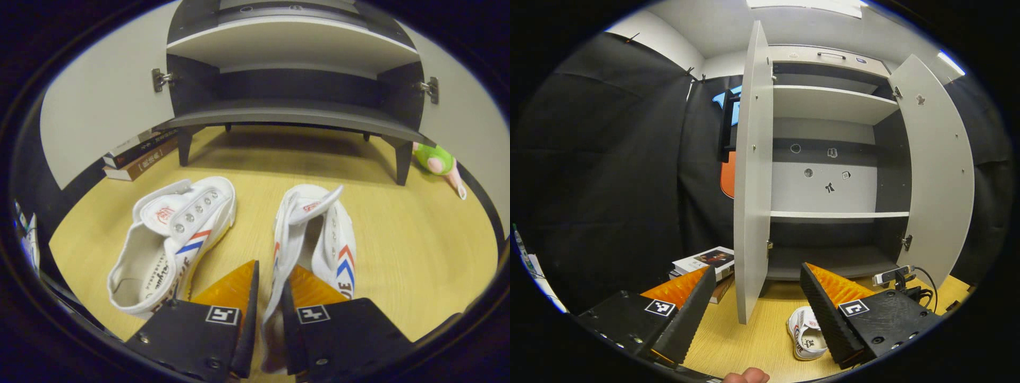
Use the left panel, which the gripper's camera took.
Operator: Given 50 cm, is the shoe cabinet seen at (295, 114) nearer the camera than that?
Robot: yes
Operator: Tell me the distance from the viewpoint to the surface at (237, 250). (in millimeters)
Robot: 180 mm
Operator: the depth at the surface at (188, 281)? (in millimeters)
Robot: 122 mm
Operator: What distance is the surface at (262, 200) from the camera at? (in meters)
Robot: 0.244 m
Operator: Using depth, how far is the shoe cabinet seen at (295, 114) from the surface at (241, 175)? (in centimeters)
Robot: 14.9 cm
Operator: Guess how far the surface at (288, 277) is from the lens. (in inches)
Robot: 4.4 in
